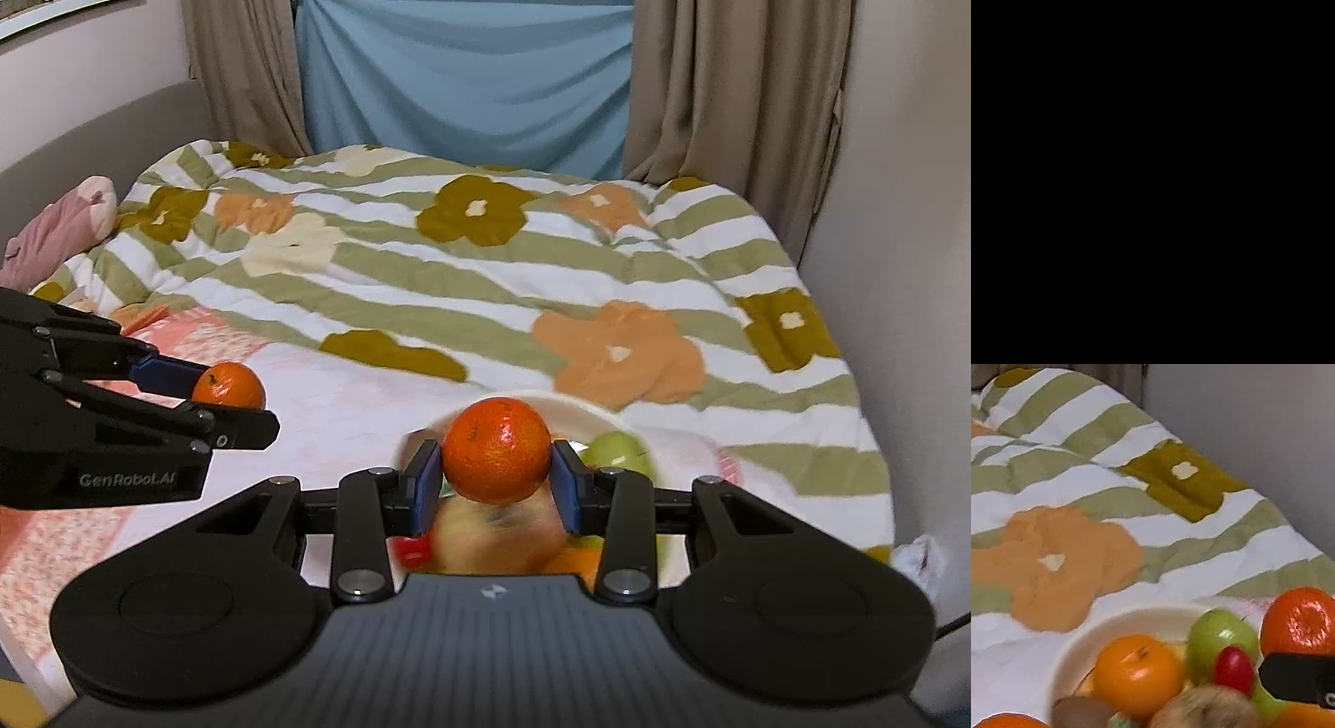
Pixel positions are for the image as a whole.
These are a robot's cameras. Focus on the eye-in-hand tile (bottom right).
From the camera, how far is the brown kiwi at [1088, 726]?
26.0 cm
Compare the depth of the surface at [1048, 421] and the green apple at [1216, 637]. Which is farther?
the surface at [1048, 421]
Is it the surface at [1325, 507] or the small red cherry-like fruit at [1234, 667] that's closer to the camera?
the small red cherry-like fruit at [1234, 667]
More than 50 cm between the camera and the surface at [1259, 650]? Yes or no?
no
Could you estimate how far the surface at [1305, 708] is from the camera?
26.9 cm
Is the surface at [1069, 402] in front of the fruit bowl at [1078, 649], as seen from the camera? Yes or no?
no
